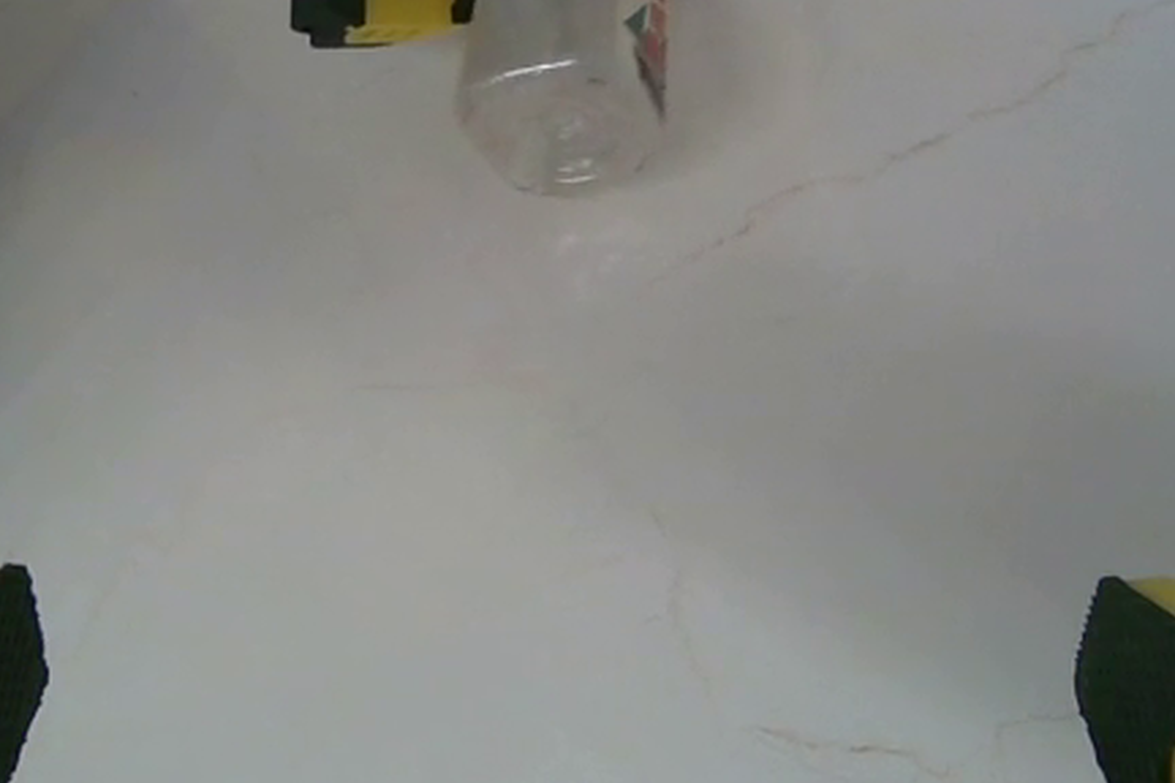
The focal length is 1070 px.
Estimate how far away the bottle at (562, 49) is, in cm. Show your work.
Real span ≈ 6.4 cm
Endpoints: (470, 35), (666, 66)
Span in the image = √((666 - 470)² + (66 - 35)²) = 198 px
Depth = focal length × real span / span in the image = 1070 × 6.4 / 198 = 34.6 cm
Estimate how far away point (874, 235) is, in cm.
32.4
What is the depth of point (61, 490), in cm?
39.1
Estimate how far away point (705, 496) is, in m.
0.298
